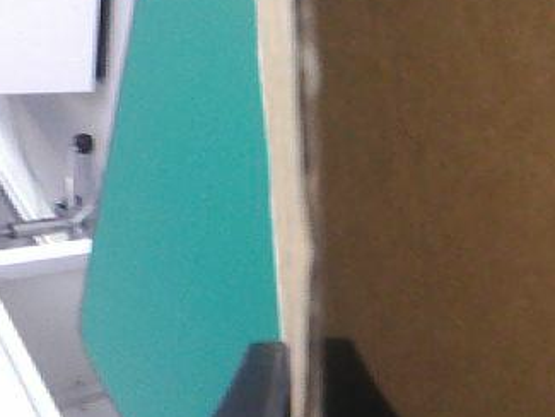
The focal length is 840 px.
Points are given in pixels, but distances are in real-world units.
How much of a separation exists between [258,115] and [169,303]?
18.1cm

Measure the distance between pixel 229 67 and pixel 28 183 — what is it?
2625 millimetres

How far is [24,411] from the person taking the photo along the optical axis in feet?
4.927

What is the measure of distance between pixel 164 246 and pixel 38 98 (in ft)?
7.770

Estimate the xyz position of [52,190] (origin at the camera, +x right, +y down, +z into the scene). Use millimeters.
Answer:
(-743, -60, 2806)

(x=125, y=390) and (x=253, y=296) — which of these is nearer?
(x=253, y=296)

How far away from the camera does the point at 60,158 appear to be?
2.714 m

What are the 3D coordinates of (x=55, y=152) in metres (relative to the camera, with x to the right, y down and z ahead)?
(-0.715, -0.180, 2.736)

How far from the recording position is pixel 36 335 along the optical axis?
5.886ft

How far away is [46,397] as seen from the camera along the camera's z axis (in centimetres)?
149.8

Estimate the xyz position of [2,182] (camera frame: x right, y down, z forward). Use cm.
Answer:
(-100.1, -9.8, 310.9)

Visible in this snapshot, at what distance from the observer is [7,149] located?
10.149 feet

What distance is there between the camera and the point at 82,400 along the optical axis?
1723mm

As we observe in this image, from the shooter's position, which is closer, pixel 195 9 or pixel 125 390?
pixel 195 9

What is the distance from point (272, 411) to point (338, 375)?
0.039ft

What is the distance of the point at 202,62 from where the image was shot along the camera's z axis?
50.9 centimetres

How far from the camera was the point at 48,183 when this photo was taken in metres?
2.825

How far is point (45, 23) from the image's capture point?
7.506ft

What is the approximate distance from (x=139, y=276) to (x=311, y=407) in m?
0.537

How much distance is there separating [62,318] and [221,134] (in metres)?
1.447
